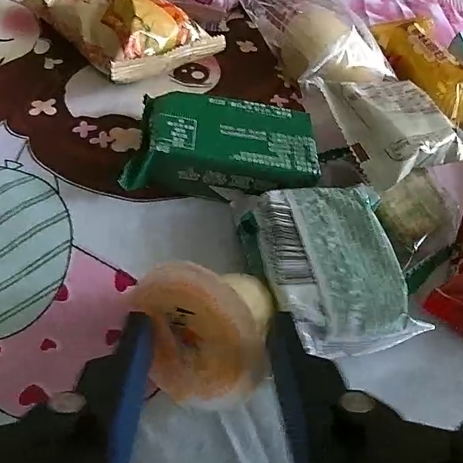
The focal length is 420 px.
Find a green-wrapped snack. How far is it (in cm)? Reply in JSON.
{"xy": [201, 143], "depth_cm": 15.7}
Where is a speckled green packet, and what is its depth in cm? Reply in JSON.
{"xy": [330, 263], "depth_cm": 13.9}
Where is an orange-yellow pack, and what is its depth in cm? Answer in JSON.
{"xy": [460, 92], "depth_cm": 20.8}
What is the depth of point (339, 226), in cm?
14.6
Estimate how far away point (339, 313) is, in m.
0.129
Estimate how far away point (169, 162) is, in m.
0.155
